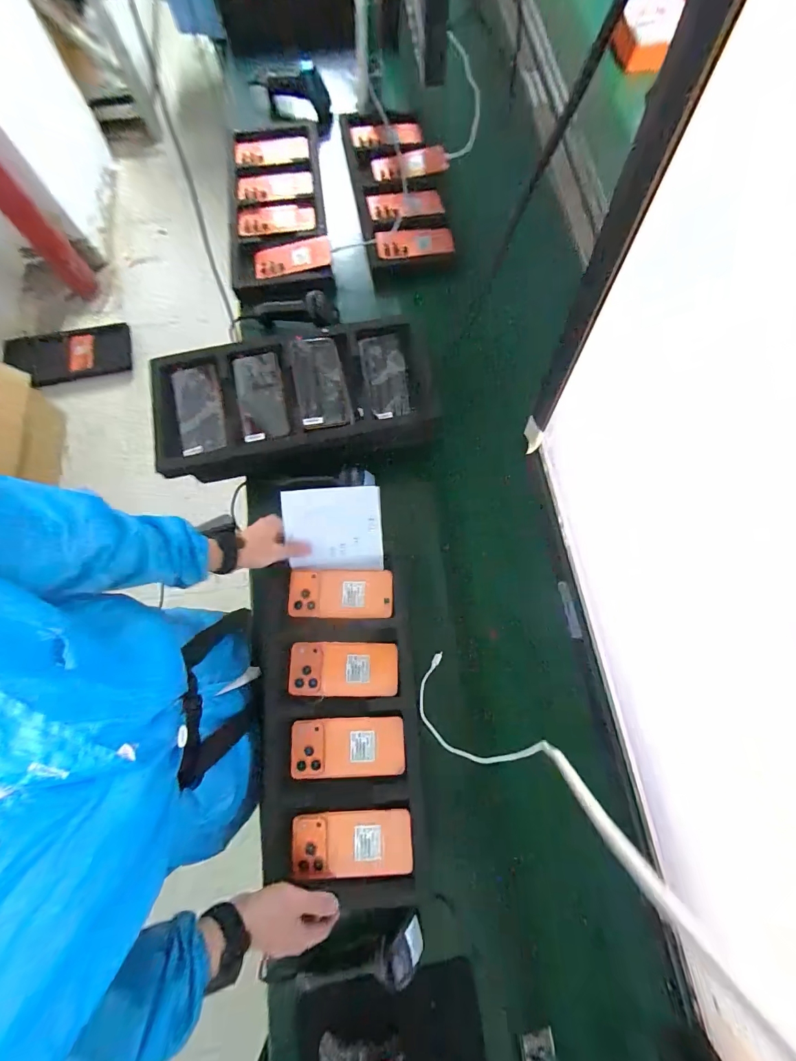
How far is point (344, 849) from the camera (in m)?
0.55
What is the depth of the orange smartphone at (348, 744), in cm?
57.9
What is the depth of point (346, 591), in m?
0.63
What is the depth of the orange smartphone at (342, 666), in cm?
60.8
